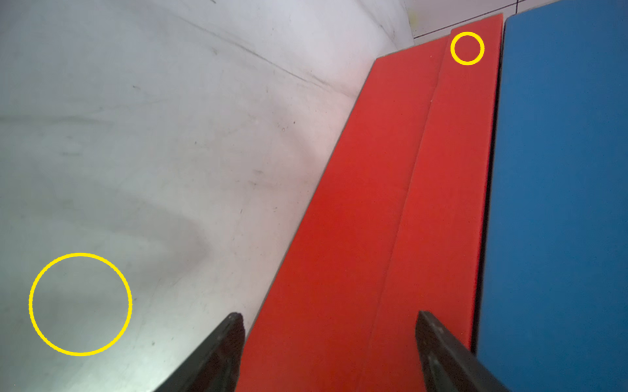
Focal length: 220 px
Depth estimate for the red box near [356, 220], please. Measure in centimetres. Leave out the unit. 15.1
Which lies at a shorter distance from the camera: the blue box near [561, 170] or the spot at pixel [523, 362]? spot at pixel [523, 362]
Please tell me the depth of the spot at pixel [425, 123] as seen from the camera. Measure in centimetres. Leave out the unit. 16.3
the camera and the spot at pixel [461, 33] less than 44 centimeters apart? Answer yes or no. Yes.
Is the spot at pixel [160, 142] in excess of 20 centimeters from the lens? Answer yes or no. No.
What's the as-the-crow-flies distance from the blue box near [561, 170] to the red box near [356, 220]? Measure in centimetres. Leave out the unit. 10.7
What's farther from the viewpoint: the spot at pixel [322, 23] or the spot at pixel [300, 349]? spot at pixel [322, 23]
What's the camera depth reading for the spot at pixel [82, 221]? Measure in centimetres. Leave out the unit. 8.2
